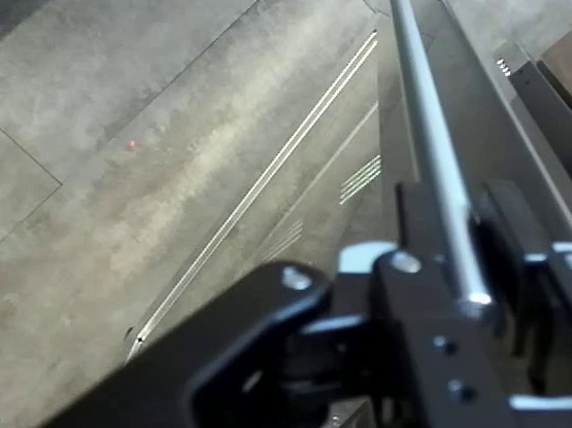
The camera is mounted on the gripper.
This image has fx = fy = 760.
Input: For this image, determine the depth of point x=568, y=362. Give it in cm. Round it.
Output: around 13 centimeters
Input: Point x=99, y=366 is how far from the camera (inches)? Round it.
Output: around 45 inches
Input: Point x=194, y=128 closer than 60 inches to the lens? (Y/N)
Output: Y
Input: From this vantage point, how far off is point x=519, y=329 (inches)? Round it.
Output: around 6 inches
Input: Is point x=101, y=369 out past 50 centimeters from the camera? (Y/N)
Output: Y
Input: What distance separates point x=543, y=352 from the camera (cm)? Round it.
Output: around 14 centimeters
